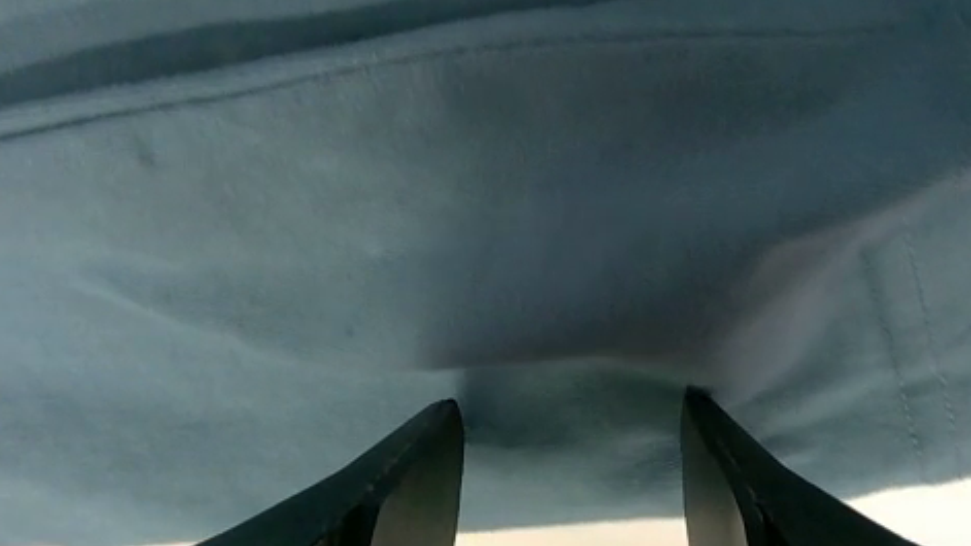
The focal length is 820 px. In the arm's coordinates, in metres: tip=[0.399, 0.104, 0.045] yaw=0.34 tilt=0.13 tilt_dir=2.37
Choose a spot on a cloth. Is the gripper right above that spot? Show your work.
Cloth: at (351, 116)
Spot straight below the gripper: (574, 387)
Error right in the picture ≈ -0.030 m
Error up in the picture ≈ 0.057 m
Picture right, in the arm's axes = (cos(yaw), sin(yaw)) = (cos(0.34), sin(0.34)) = (0.943, 0.333)
Picture up, in the arm's axes = (-sin(yaw), cos(yaw)) = (-0.333, 0.943)
Move = error right × picture right + error up × picture up = -0.030 × (0.943, 0.333) + 0.057 × (-0.333, 0.943) = (-0.047, 0.044) m
Goal = tip + move = (0.399, 0.104) + (-0.047, 0.044) = (0.352, 0.148) m
Length of the move = √((-0.047)² + 0.044²) = 0.064 m
Lined up (within 0.02 m)? 0.064 ≥ 0.02, so no
